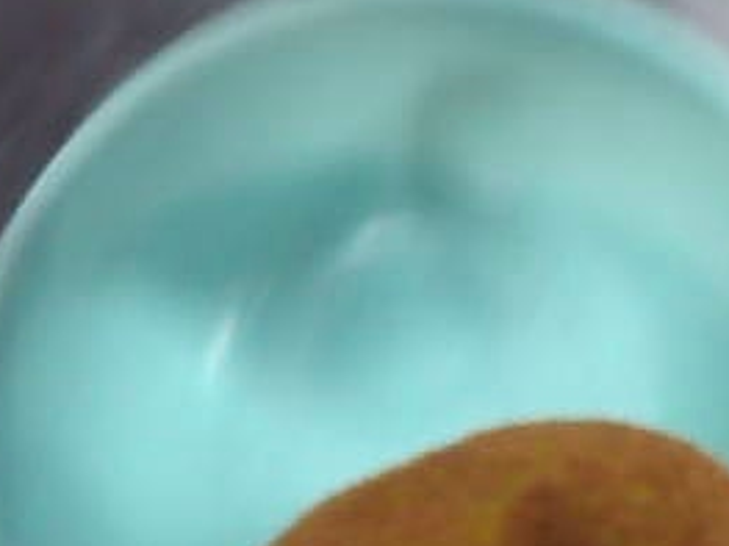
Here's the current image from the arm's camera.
Work out how far pixel (447,261) is from the camera's viewpoint.
A: 12.1 centimeters
B: 4.0 centimeters
C: 7.0 centimeters
D: 20.9 centimeters
D

How far off is pixel (325,142) from whoever took this picture?
A: 9.1 centimeters
B: 19.1 centimeters
B

Pixel (602,392) nearer to the lens than pixel (134,137)?
A: Yes
B: No
B

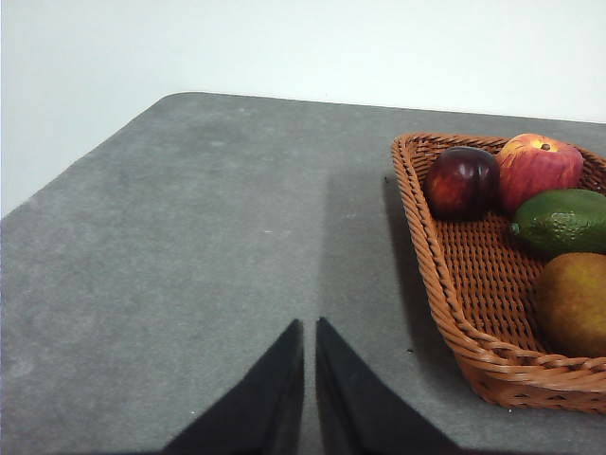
Work out how far pixel (124,327) is from the camera's viewpoint.
A: 46.4 centimeters
B: 27.4 centimeters
C: 78.6 centimeters
D: 133.2 centimeters
B

How far off is pixel (99,349) from whoever took this picture?
A: 182.2 centimeters
B: 95.0 centimeters
C: 25.8 centimeters
D: 49.5 centimeters
C

Pixel (330,315) nearer to the lens than pixel (300,104)?
A: No
B: Yes
B

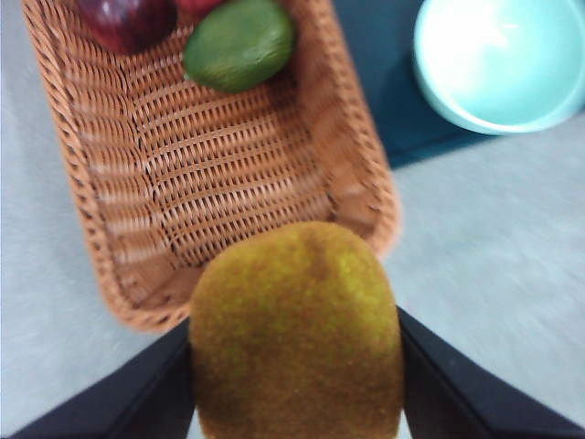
Work out how far pixel (96,130) is from the camera's viewpoint.
A: 16.7 centimeters
B: 9.6 centimeters
C: 29.0 centimeters
C

How far off is pixel (143,34) from whoever took this picture?
A: 30.3 centimeters
B: 58.7 centimeters
A

Pixel (384,201) nearer to the lens than pixel (448,263)?
A: Yes
B: No
A

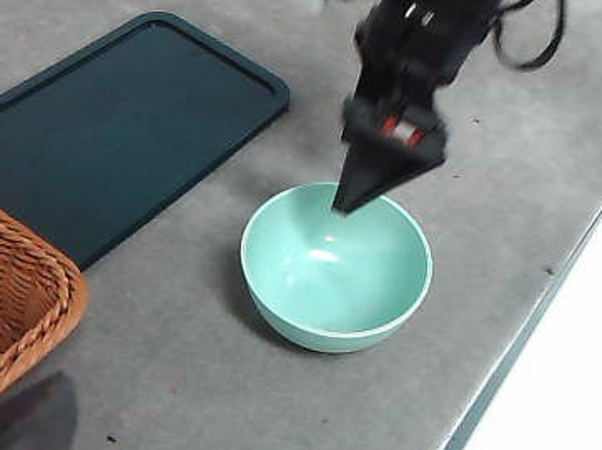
Work out how far pixel (413,352) is from the camera's viewpoint.
A: 23.6 centimeters
B: 34.1 centimeters
C: 71.3 centimeters
D: 49.3 centimeters
D

How far off is pixel (323,166) from whoever took this picture?
A: 59.0 centimeters
B: 107.0 centimeters
A

Pixel (375,191) nearer to the lens than pixel (74,83)?
A: Yes
B: No
A

